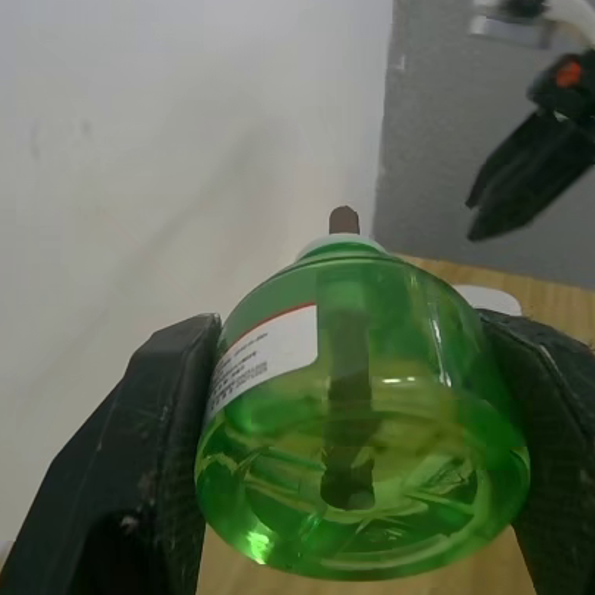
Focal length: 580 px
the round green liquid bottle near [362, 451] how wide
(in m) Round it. 0.04 meters
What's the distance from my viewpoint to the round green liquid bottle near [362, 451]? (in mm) 70 millimeters
